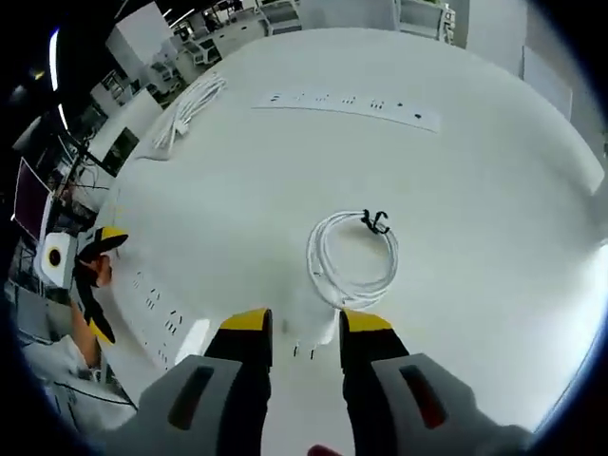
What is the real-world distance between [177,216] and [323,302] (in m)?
0.22

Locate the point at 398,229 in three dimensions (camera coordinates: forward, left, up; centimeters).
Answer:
(16.4, -8.2, -0.4)

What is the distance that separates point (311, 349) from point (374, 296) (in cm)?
6.7

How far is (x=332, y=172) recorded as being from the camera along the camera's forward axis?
202 millimetres

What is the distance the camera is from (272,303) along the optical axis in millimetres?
164

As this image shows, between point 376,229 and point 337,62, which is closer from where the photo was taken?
point 376,229

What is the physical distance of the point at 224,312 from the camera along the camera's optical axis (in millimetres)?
169

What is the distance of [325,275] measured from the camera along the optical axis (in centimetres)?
15.5

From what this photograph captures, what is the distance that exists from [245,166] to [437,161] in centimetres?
22.7

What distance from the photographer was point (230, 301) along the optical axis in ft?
0.56

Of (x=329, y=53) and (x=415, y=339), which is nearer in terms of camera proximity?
(x=415, y=339)

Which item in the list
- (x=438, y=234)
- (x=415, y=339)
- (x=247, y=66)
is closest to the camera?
(x=415, y=339)

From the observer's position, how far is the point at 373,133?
21.2cm

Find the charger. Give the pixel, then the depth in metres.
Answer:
(303, 335), 0.147 metres

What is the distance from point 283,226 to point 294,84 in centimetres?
28.0

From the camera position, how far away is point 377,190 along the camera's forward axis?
0.600 ft

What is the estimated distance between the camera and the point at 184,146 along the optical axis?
0.30 m

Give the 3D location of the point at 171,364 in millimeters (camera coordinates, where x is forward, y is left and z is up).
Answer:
(128, 132, -137)
